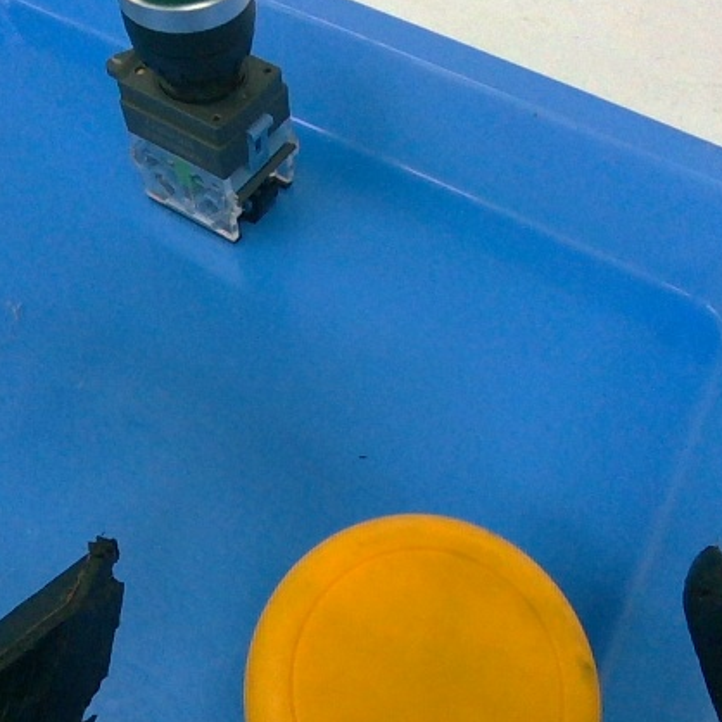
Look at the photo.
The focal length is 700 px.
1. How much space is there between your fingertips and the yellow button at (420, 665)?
0.027 metres from the fingertips.
